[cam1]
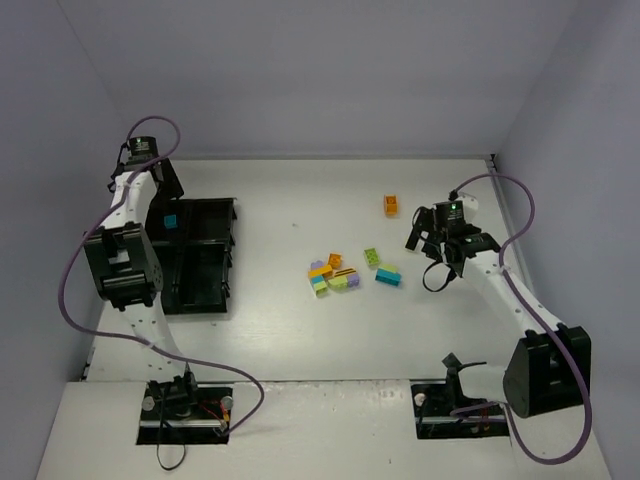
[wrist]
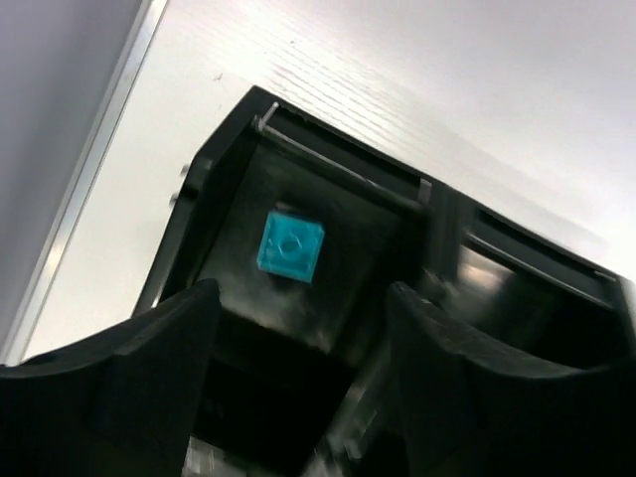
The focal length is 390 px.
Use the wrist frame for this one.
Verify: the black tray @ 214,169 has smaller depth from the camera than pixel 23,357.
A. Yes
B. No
A
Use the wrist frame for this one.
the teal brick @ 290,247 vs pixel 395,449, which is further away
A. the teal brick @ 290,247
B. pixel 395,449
A
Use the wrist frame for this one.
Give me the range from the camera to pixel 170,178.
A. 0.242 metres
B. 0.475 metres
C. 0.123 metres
A
